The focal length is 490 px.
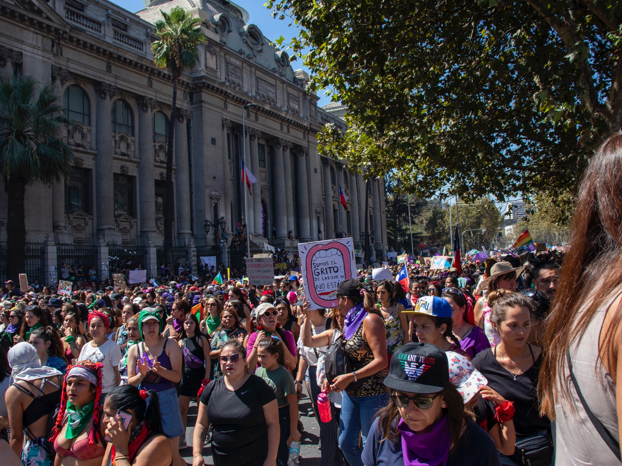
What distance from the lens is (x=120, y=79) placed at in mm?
30172

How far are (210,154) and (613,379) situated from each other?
3555cm

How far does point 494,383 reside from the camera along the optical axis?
343 centimetres

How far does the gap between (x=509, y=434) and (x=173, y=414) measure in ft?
11.8

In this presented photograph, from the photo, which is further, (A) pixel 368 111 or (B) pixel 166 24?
(B) pixel 166 24

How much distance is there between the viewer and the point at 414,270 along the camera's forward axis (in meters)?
19.3

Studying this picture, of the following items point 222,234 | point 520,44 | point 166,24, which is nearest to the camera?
point 520,44

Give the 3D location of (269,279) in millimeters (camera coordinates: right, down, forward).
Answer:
(-1211, 1368, 14269)

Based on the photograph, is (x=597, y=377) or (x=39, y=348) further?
(x=39, y=348)

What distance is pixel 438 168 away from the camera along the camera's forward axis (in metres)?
15.2

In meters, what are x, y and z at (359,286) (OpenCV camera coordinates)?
(0.48, 0.53, 4.81)

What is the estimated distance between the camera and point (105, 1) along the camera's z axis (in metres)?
29.7

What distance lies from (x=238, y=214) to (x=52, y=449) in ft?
115

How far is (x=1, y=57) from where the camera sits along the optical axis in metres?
23.9

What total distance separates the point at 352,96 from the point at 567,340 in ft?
35.4

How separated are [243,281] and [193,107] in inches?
837

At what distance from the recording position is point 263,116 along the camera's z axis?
41.7 metres

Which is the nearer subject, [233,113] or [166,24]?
[166,24]

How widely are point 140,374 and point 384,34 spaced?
8413 millimetres

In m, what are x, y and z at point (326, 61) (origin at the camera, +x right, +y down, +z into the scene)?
(0.39, -4.20, 11.89)

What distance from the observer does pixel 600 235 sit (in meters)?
1.46

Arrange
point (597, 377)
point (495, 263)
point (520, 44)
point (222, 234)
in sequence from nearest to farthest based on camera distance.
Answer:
point (597, 377) < point (495, 263) < point (520, 44) < point (222, 234)

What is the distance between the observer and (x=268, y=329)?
5965mm
